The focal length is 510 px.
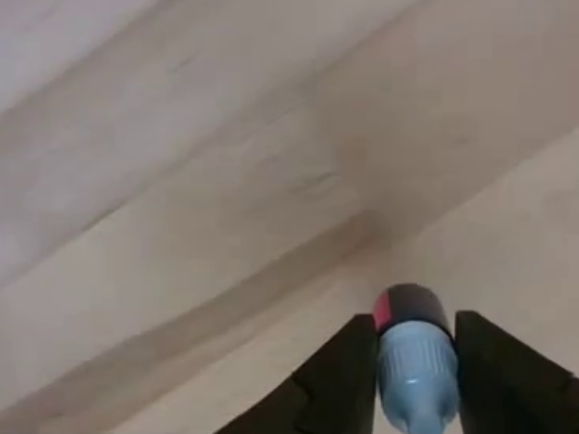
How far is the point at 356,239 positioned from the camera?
0.138m

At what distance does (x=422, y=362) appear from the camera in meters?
0.091

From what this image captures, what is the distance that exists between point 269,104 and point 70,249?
0.064 metres

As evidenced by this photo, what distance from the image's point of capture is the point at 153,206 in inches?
5.42

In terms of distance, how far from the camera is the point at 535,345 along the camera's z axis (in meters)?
0.144

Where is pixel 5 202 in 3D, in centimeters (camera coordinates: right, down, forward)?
(-6.9, -0.3, 13.9)

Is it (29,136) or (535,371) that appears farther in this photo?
(29,136)

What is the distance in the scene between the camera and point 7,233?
0.140m

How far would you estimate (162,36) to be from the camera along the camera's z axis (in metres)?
0.129

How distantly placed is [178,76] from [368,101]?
0.047m

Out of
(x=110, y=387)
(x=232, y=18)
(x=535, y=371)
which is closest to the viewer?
(x=535, y=371)

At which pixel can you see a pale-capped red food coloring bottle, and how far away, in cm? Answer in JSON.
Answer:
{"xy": [413, 370], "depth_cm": 9.0}

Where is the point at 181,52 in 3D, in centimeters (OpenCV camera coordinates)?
(-2.5, -3.9, 12.9)

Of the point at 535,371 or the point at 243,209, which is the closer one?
the point at 535,371

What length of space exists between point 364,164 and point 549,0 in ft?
0.206

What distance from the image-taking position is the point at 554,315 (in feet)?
0.466

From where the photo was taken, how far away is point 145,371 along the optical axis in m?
0.149

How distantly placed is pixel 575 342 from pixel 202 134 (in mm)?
124
